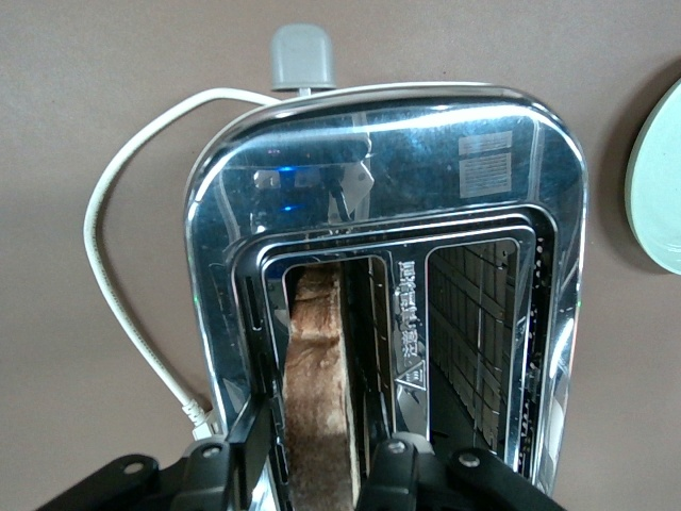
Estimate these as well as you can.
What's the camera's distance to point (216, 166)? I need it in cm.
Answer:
Around 12.9 cm.
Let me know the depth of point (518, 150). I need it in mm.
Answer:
Around 139 mm.
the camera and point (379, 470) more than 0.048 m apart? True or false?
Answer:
True.
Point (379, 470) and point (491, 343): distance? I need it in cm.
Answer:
Around 9.8 cm.
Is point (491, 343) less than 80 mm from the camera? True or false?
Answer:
False.
